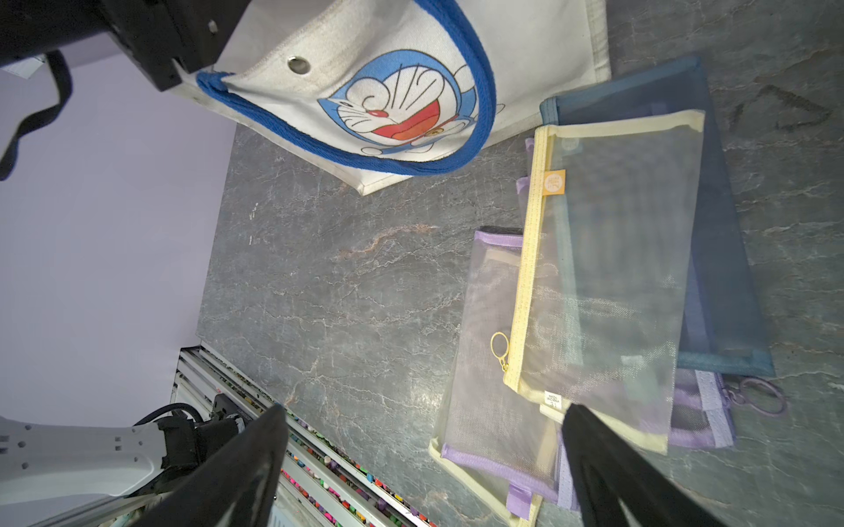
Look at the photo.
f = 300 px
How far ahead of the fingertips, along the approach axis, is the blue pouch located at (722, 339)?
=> 10.5 centimetres
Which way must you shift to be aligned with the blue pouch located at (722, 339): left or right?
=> right
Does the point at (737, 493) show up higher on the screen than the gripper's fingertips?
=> no
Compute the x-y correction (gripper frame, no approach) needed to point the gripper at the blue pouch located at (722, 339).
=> right 21.4 centimetres, then down 5.6 centimetres
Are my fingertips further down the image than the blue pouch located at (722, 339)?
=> yes
